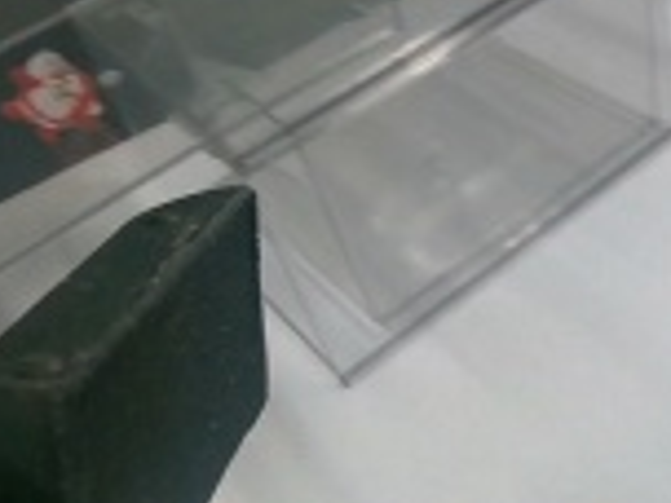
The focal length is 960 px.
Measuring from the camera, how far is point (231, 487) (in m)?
0.36

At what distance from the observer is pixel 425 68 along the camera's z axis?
32.3 centimetres

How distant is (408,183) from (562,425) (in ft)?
0.34

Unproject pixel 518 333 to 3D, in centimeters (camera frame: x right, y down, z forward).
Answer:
(7.1, 3.1, 36.6)

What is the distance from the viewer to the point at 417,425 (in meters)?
0.35

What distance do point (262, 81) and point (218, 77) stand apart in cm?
1.4

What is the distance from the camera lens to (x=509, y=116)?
363 millimetres

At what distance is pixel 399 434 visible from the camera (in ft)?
1.15

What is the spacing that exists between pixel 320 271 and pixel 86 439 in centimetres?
30.4

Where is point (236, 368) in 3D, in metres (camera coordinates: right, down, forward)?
(-0.009, 0.011, 0.096)

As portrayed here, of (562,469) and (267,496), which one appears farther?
(267,496)

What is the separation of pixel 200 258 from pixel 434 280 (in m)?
0.31

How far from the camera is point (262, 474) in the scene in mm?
361

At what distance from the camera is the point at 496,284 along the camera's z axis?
0.39m

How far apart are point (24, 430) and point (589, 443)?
27.9 centimetres

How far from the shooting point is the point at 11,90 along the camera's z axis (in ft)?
0.90

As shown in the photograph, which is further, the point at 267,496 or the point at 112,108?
the point at 267,496

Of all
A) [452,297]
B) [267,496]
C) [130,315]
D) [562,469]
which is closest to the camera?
[130,315]

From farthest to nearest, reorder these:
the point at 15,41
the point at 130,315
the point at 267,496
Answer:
the point at 267,496
the point at 15,41
the point at 130,315

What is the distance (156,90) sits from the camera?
29.2 cm

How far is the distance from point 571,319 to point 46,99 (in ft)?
0.65

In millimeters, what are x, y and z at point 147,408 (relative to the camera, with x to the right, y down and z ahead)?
(-14, 12, 79)

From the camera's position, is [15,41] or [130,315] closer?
[130,315]
